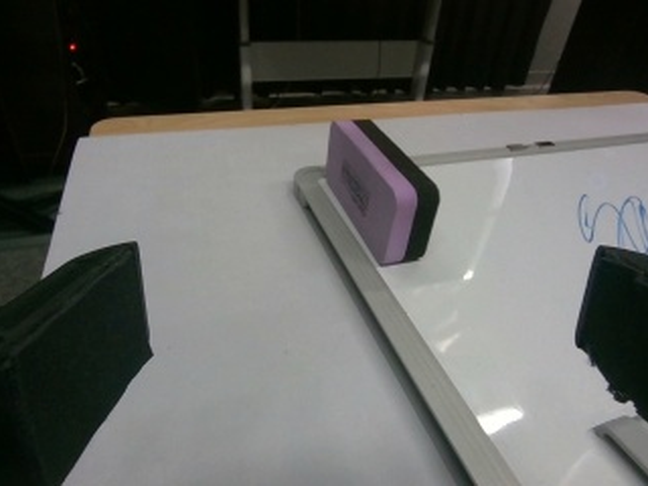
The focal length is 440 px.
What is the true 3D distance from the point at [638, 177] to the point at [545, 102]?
28 cm
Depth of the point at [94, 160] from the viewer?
36 cm
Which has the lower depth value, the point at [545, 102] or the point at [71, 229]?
the point at [71, 229]
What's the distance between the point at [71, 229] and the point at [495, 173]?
32 cm
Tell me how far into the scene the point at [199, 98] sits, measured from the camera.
192 cm
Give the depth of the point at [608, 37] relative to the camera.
107 cm
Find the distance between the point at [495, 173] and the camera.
37 cm
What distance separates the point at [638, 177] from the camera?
38 cm
